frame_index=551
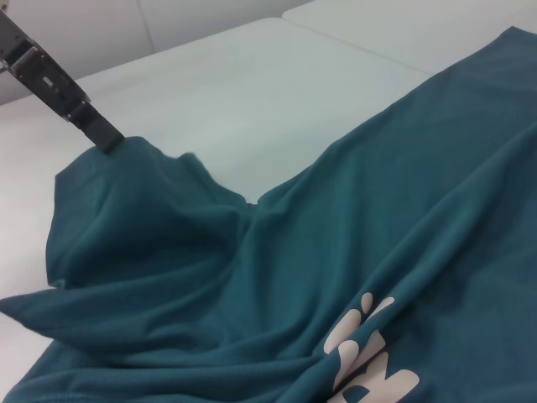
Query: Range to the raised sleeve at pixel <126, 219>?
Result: 35 centimetres
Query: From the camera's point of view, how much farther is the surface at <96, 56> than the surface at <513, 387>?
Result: 56 centimetres
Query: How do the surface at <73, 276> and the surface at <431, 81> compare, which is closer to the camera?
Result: the surface at <73, 276>
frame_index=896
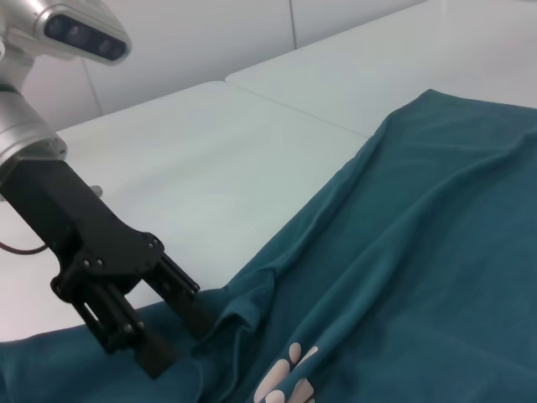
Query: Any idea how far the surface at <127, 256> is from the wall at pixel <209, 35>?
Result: 68 centimetres
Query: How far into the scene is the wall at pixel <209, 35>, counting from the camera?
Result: 92 centimetres
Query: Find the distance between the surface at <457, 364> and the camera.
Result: 32 centimetres
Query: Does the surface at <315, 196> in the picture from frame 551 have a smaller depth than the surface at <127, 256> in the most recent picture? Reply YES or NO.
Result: NO
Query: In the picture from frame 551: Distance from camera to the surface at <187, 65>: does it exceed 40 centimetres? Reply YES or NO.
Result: YES
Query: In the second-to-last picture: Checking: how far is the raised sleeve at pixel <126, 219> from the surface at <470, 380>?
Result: 24 centimetres
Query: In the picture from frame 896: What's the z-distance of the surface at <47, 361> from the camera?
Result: 34 centimetres
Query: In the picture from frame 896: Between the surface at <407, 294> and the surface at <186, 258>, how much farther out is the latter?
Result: 9 centimetres
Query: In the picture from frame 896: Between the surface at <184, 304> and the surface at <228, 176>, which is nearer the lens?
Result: the surface at <184, 304>
